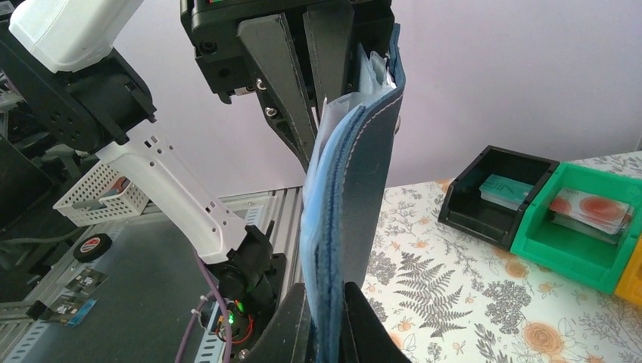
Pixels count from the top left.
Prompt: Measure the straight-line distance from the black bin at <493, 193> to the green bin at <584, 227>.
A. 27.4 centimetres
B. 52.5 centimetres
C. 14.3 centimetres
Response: C

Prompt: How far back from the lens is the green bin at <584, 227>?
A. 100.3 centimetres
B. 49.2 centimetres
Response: B

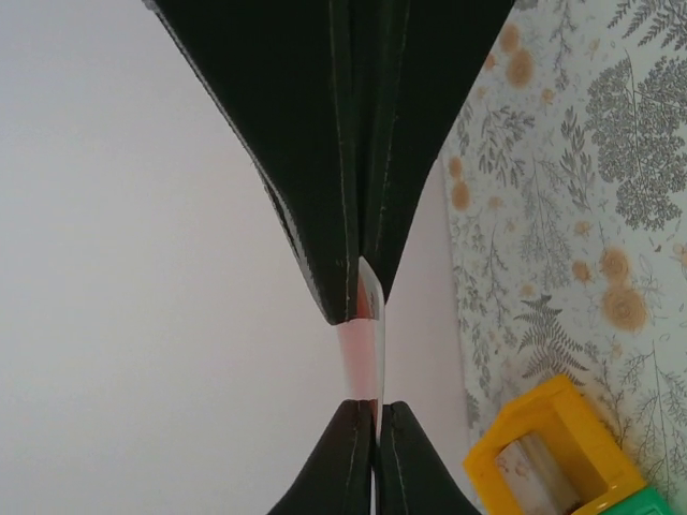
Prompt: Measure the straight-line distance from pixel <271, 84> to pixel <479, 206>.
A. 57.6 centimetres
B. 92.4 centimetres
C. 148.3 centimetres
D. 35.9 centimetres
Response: A

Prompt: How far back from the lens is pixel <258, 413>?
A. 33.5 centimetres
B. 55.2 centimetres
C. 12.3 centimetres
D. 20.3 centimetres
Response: B

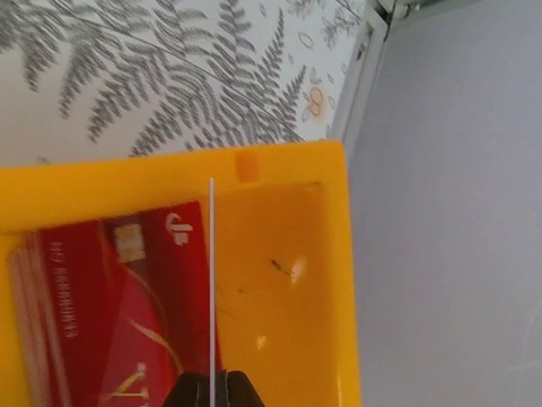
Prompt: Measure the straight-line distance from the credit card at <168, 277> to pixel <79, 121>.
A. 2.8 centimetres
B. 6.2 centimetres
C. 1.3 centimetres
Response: B

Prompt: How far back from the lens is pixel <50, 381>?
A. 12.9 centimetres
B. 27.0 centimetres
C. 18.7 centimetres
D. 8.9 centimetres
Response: A

